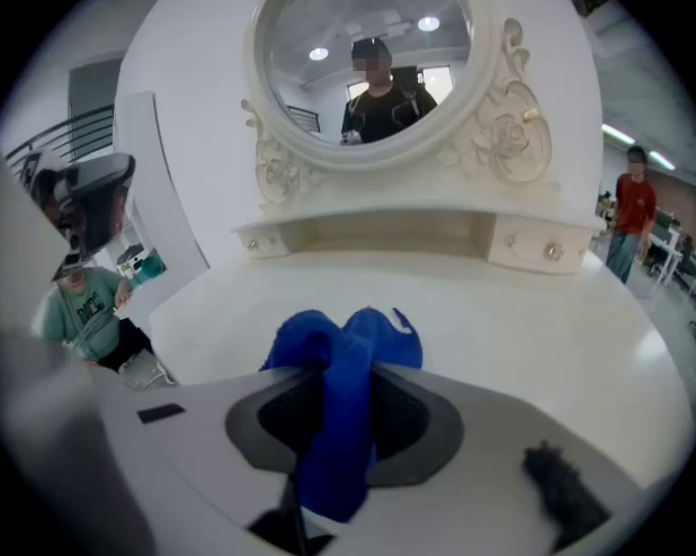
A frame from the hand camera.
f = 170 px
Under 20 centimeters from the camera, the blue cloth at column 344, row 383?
yes
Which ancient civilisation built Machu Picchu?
The Inca civilisation
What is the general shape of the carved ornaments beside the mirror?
Flowers with curling scrolls
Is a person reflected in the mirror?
Yes, a person is reflected in the mirror.
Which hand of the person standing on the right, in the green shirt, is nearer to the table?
That person's shirt is red, not green.
